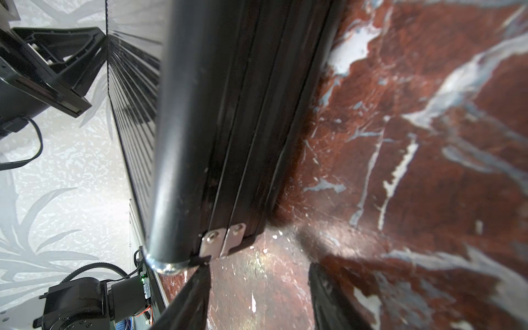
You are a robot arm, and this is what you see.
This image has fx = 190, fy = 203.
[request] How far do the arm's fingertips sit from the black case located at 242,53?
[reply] That's about 0.091 meters.
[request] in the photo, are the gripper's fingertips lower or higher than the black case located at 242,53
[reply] In the photo, the gripper's fingertips appear lower than the black case located at 242,53.
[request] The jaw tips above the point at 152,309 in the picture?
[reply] Yes.
